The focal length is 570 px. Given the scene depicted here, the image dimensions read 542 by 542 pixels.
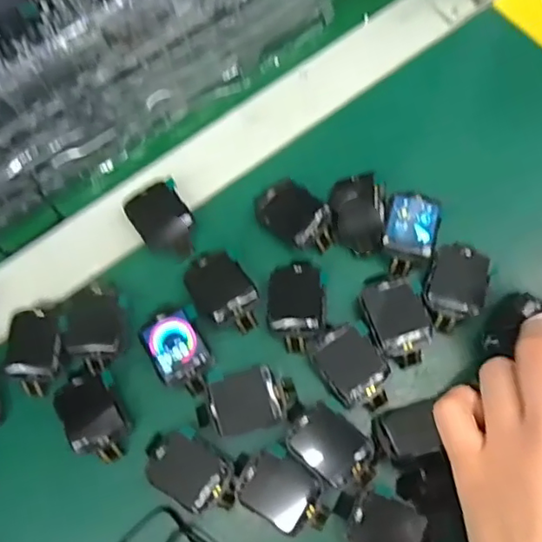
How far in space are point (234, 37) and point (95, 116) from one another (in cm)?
10.3

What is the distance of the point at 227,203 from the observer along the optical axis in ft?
1.165

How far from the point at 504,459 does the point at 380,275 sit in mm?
131

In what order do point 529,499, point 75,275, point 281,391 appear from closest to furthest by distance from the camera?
point 529,499, point 281,391, point 75,275

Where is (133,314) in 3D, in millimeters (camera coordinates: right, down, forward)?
(-80, 26, 333)

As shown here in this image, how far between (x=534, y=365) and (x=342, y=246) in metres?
0.133

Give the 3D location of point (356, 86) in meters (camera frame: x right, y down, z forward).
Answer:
(0.057, -0.124, 0.387)

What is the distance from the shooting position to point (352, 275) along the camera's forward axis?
0.344 metres

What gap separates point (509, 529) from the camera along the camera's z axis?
22.8 cm

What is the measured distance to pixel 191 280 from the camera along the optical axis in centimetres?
33.1

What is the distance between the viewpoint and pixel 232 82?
15.22 inches

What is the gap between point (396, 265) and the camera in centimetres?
33.4

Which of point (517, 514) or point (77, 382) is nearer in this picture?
point (517, 514)

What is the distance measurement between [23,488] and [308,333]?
182 millimetres

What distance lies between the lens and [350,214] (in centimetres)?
34.8

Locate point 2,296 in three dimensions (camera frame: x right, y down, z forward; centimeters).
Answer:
(-16.4, 1.6, 34.7)

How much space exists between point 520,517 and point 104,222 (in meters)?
0.263

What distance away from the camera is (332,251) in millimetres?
346

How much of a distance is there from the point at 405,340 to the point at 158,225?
0.159 metres

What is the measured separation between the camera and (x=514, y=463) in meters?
0.236

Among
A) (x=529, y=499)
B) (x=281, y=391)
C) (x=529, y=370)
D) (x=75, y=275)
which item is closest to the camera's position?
(x=529, y=499)

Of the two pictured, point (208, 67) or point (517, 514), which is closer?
point (517, 514)

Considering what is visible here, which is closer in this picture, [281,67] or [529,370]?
[529,370]
